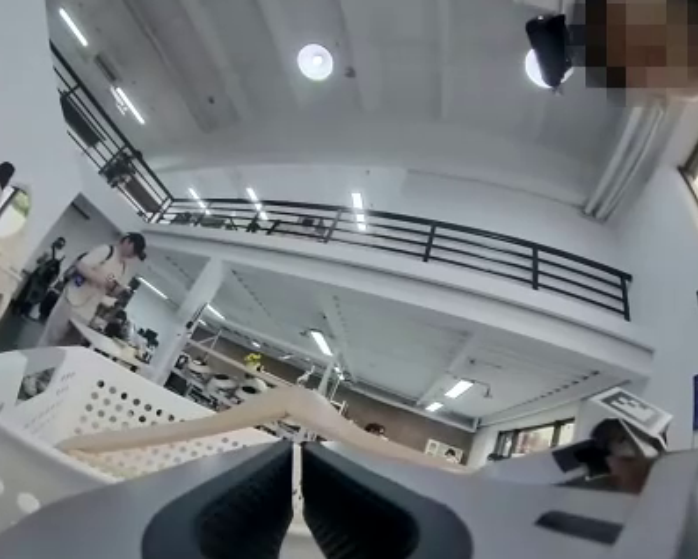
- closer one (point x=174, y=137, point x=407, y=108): point x=407, y=108
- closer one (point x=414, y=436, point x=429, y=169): point x=429, y=169
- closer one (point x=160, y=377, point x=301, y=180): point x=160, y=377
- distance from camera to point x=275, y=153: 15.0ft
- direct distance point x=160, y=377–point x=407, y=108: 17.6ft
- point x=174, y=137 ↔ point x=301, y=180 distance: 10.6ft
